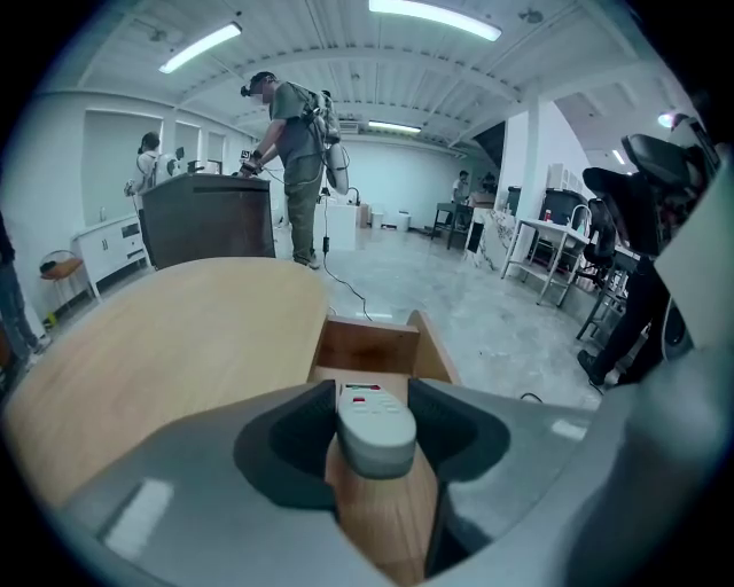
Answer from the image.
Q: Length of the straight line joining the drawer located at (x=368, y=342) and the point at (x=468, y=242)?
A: About 2.69 meters, straight-line.
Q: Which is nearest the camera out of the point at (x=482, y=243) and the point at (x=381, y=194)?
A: The point at (x=482, y=243) is the nearer one.
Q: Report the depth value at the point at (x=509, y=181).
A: Depth: 2.11 meters.
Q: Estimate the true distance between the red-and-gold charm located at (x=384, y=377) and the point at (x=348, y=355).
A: I can't tell, because I don't see any red-and-gold charm.
